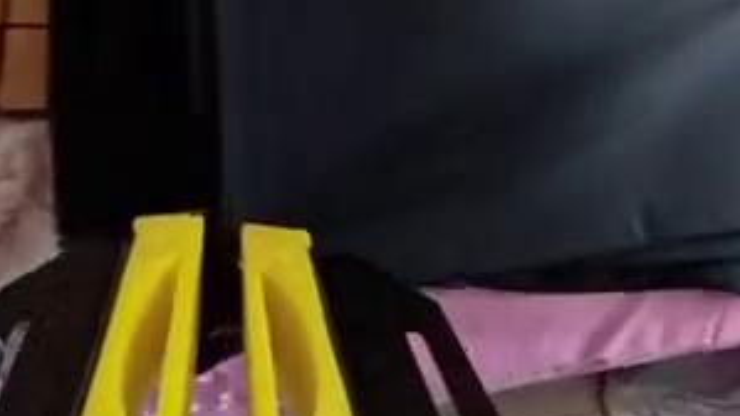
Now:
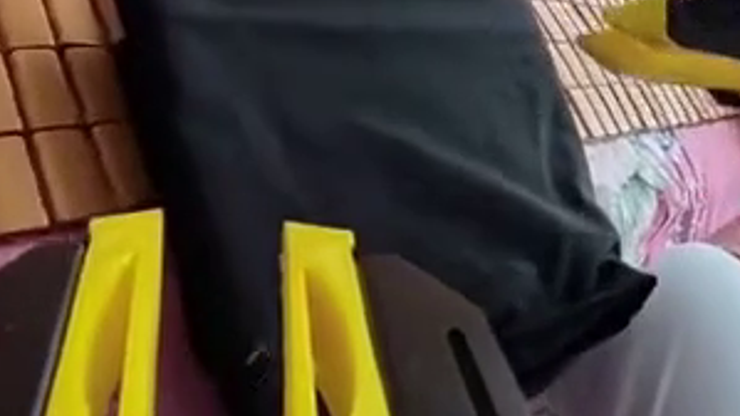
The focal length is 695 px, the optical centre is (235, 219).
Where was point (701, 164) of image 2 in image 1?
out of view
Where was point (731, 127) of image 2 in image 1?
out of view
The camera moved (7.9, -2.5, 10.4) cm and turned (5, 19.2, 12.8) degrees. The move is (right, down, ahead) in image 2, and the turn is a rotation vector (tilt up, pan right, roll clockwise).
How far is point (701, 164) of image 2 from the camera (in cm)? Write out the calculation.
Match in image 1: out of view, so can't triangulate
Depth by eye ≈ 50.4 cm
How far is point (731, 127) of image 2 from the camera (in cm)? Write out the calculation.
Match in image 1: out of view, so can't triangulate
Depth by eye ≈ 56.2 cm
